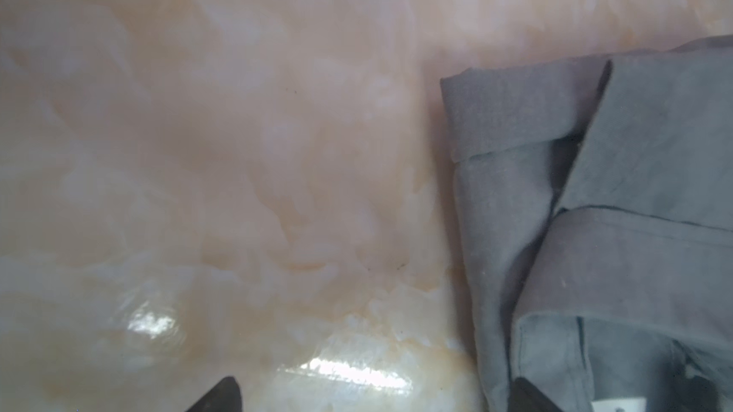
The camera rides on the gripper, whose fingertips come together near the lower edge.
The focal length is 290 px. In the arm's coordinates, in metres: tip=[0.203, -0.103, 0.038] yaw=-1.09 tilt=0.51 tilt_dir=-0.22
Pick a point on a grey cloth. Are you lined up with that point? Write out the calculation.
Grey cloth: pixel (621, 183)
Where the gripper would land: (342, 348)
Gap right in the image ~ 0.102 m
Gap up in the image ~ 0.066 m
Image right, in the arm's axes = (cos(yaw), sin(yaw)) = (cos(-1.09), sin(-1.09)) = (0.462, -0.887)
Image up, in the arm's axes = (-sin(yaw), cos(yaw)) = (0.887, 0.462)
Move = gap right * image right + gap up * image up = 0.102 * (0.462, -0.887) + 0.066 * (0.887, 0.462) = (0.106, -0.060) m
Target = tip + move = (0.203, -0.103) + (0.106, -0.060) = (0.309, -0.163) m
Distance to move = sqrt(0.106**2 + (-0.060)**2) = 0.122 m
Lined up (within 0.02 m)? 0.122 >= 0.02, so no
